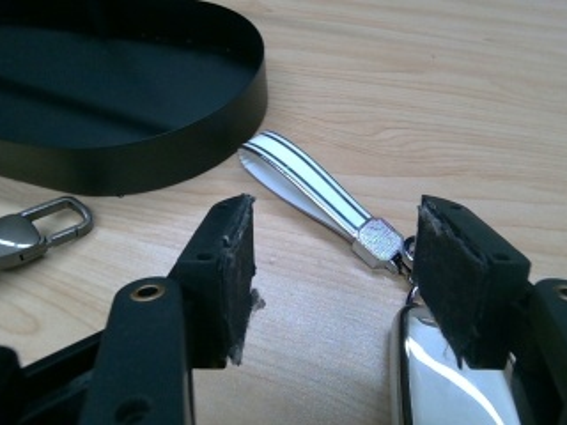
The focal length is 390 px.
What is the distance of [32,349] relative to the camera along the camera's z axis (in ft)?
0.467

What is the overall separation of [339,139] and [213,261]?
154 millimetres

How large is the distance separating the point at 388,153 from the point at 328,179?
51 millimetres

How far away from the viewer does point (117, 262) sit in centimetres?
16.5

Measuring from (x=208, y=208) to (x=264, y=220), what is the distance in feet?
0.093

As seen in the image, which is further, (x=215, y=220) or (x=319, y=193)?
(x=319, y=193)

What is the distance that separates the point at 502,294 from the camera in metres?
0.069

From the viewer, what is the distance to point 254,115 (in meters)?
0.210

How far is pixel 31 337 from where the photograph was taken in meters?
0.146

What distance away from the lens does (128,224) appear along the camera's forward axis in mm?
179

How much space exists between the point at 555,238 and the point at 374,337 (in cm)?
9.7

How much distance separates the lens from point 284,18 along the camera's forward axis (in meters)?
0.315

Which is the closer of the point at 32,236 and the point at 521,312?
the point at 521,312

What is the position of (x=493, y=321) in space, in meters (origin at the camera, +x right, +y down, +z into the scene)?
(0.040, 0.021, 0.071)

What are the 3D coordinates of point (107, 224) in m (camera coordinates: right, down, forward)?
(-0.080, 0.005, 0.180)

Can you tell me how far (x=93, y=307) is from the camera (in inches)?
6.01

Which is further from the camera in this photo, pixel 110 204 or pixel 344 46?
pixel 344 46
